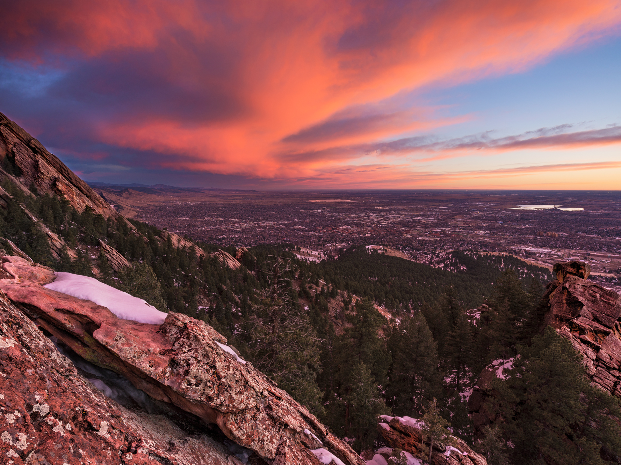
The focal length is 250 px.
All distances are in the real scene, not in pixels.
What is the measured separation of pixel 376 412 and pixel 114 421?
63.6ft

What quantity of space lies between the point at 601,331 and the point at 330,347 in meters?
25.7

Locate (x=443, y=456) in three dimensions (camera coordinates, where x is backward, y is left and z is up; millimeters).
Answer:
(-13025, -6800, -11585)

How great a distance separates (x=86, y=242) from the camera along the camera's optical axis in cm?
4521

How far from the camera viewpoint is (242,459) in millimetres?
7995

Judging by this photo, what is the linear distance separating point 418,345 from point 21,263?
27631 millimetres

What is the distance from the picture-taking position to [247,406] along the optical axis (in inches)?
308

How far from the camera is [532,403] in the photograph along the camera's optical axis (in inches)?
637

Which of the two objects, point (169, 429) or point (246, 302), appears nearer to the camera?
point (169, 429)

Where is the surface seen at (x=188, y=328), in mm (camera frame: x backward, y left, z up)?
(-8012, 3895, -3079)

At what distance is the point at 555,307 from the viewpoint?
2209cm

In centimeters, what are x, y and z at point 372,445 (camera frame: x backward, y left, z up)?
(-1924, -467, -1631)

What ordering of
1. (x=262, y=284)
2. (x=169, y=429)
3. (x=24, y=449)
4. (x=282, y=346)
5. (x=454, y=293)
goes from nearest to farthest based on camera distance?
1. (x=24, y=449)
2. (x=169, y=429)
3. (x=282, y=346)
4. (x=454, y=293)
5. (x=262, y=284)

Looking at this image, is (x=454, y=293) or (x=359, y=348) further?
(x=454, y=293)

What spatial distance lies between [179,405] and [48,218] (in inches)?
2087

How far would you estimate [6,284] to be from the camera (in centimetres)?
694

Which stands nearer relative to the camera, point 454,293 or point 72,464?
point 72,464

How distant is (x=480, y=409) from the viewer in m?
21.4

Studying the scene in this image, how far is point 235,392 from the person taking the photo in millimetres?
7660

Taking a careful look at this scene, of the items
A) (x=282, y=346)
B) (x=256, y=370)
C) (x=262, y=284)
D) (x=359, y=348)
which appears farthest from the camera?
(x=262, y=284)

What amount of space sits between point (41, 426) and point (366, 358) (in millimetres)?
24857

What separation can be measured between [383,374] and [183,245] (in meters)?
66.8

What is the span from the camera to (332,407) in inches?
894
